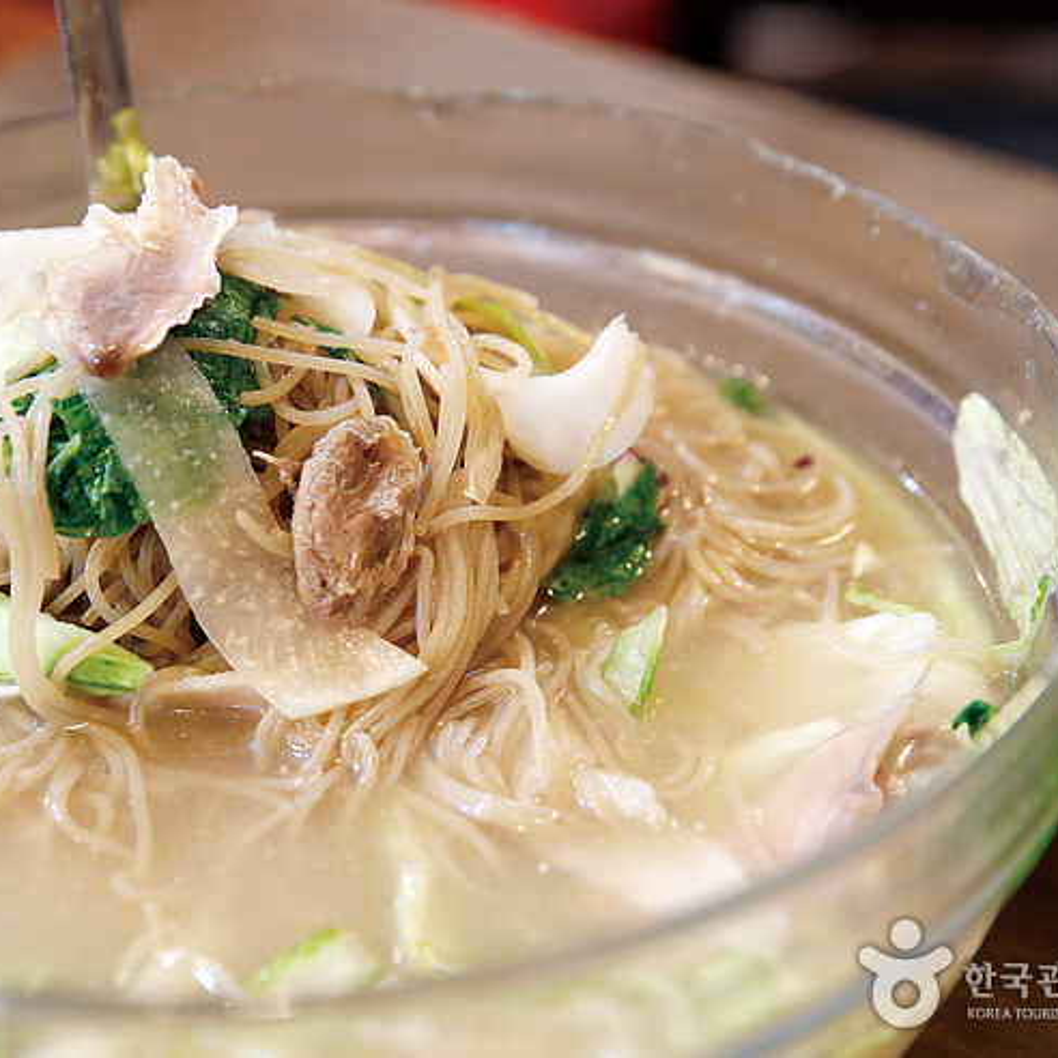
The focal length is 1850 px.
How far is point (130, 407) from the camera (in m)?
0.305
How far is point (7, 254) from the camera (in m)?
0.338
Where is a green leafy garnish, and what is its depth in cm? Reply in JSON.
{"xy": [65, 472], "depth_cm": 31.1}
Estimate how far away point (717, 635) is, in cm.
33.6
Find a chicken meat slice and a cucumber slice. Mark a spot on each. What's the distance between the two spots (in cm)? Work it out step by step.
Chicken meat slice: pixel (138, 272), depth: about 31.7 cm
Cucumber slice: pixel (319, 968), depth: about 27.5 cm
Offset across the image: about 11.5 cm
Depth offset = 31.7 - 27.5 = 4.2 cm
Distance = sqrt(offset across the image^2 + depth offset^2) = sqrt(11.5^2 + 4.2^2) = 12.2 cm
